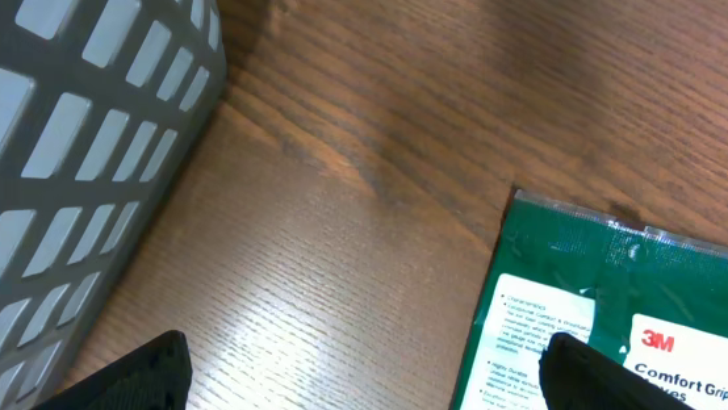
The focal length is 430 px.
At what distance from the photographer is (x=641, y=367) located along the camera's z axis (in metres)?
0.210

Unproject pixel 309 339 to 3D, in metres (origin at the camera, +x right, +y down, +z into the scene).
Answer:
(-0.030, 0.074, 0.234)

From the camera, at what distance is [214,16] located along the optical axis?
191 mm

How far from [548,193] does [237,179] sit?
0.171 meters

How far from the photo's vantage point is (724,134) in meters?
0.228

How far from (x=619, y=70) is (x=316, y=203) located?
0.594ft

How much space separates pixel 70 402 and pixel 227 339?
18.1 centimetres

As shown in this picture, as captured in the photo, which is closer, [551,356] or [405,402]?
[551,356]

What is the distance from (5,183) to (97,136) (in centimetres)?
3.4

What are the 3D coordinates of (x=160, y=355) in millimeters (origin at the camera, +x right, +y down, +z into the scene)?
(-41, 30, 86)

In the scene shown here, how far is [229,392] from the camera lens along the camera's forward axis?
23.5 centimetres

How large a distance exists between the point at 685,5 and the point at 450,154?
152 millimetres

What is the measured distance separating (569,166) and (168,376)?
21.6cm

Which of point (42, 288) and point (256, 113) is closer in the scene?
point (42, 288)

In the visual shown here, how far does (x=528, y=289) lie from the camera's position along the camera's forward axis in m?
0.220

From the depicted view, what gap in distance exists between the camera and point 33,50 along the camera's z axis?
101mm

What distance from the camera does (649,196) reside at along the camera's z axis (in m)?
0.229

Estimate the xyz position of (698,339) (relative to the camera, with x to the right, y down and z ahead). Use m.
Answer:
(0.166, 0.067, 0.210)

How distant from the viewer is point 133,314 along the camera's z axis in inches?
9.38

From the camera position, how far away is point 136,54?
5.54 inches

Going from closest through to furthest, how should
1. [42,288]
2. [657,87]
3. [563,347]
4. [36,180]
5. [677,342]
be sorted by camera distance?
[563,347]
[36,180]
[42,288]
[677,342]
[657,87]

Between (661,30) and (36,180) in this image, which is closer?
(36,180)

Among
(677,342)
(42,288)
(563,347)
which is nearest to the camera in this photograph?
(563,347)
